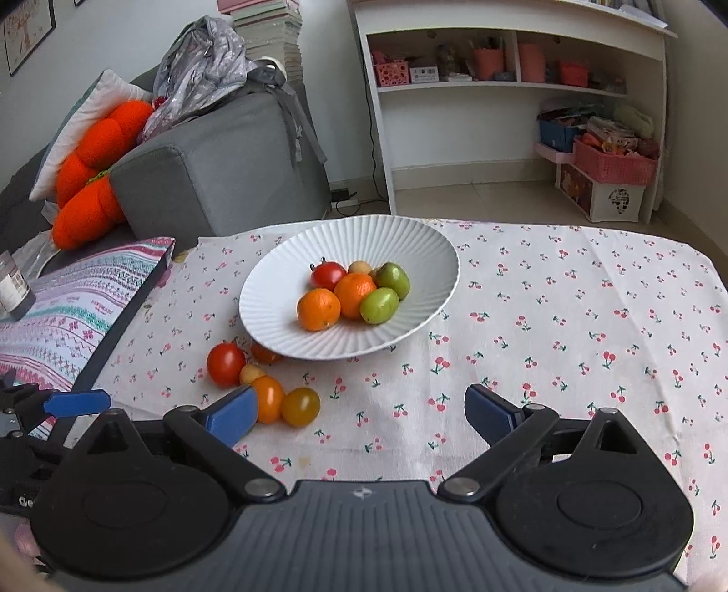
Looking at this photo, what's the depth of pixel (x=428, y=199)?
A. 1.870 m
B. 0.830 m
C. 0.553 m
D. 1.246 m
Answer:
D
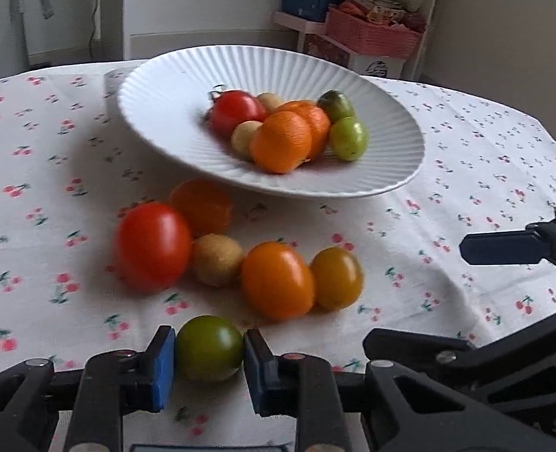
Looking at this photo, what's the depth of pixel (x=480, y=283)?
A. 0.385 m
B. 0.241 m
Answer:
B
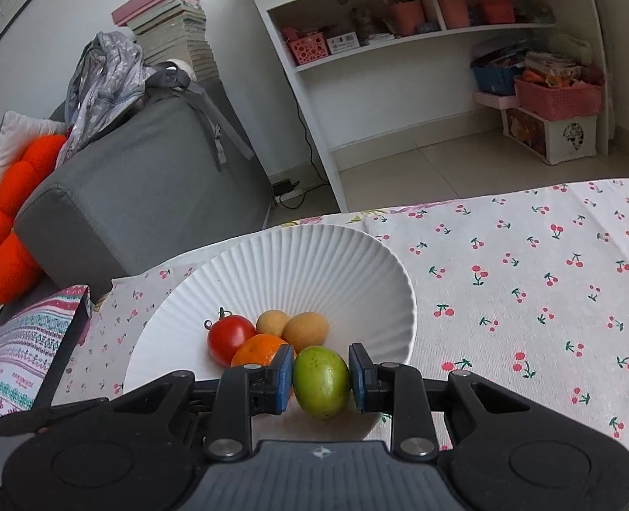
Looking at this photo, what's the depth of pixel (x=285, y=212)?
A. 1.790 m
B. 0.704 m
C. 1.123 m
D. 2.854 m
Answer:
C
